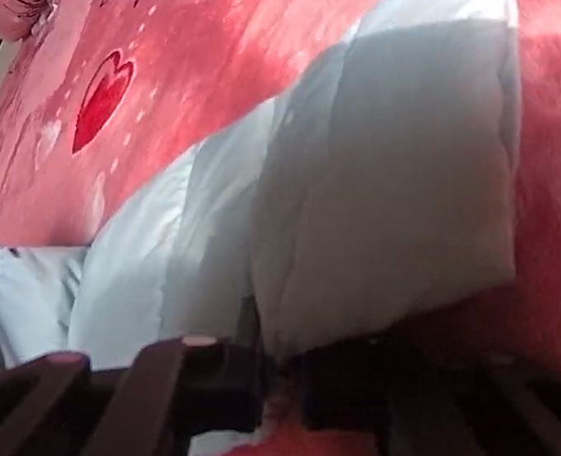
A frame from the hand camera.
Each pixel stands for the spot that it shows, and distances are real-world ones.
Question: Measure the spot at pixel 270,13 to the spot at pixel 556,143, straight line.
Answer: Approx. 0.188 metres.

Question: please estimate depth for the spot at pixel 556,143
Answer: Approx. 0.125 metres.

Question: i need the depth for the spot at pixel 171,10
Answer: Approx. 0.410 metres.

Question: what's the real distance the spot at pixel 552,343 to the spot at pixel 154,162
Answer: Approx. 0.240 metres.

